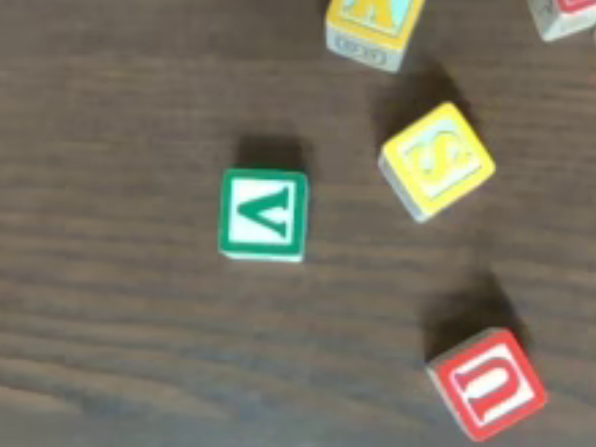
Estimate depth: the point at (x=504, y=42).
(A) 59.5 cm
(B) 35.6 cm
(B)

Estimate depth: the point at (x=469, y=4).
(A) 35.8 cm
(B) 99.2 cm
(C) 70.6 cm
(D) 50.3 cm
(A)

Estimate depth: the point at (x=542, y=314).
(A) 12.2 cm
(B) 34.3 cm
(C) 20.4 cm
(B)

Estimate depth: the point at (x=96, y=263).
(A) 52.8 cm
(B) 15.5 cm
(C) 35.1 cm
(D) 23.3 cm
(C)

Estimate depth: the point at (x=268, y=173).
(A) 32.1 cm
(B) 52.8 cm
(A)

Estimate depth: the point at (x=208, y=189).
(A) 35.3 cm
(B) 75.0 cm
(A)

